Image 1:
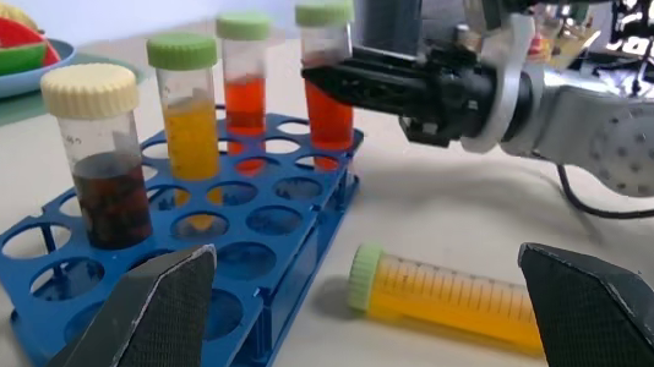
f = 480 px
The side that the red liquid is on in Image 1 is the left.
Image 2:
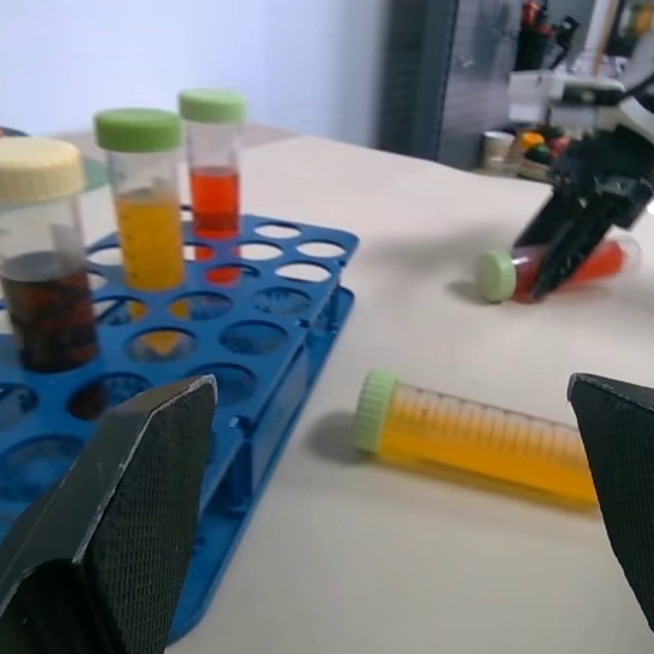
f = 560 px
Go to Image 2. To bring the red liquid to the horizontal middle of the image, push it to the left.
